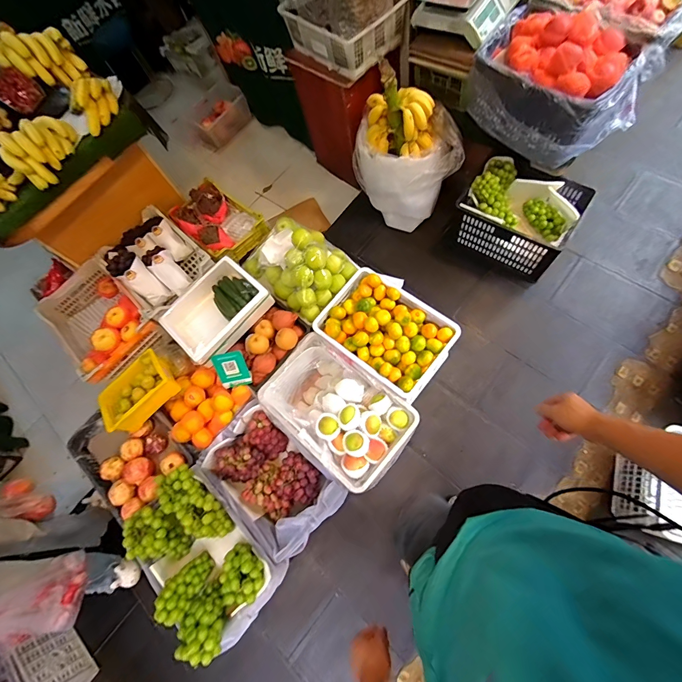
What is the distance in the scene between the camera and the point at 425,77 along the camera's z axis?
1645 mm

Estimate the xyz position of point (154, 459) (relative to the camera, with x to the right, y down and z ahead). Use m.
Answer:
(-0.770, 0.489, 1.420)

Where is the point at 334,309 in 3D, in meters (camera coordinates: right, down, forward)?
(-0.027, -0.133, 1.451)

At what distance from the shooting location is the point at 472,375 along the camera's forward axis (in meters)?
1.552

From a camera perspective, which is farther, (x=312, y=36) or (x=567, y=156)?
(x=312, y=36)

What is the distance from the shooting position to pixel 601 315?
5.192 feet

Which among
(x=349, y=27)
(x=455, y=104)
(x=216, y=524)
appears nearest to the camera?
(x=216, y=524)

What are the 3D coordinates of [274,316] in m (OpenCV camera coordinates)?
(-0.277, -0.104, 1.438)

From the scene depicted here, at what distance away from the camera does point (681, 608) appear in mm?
221

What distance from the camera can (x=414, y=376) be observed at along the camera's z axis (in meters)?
1.311

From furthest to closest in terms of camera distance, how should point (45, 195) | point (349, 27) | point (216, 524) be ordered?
point (349, 27) > point (45, 195) > point (216, 524)

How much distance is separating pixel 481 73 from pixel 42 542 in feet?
8.231

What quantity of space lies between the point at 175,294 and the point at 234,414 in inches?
26.87

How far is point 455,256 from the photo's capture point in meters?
1.806

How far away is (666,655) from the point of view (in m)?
0.199

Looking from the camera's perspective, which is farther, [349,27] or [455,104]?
[455,104]

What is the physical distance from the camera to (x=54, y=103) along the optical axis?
1.418m

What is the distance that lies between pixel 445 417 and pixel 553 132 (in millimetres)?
1218

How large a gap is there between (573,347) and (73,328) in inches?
93.96

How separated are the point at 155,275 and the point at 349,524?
4.609 ft

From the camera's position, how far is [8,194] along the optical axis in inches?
49.93

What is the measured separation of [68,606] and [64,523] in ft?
1.257

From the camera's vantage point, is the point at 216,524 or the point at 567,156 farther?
the point at 567,156
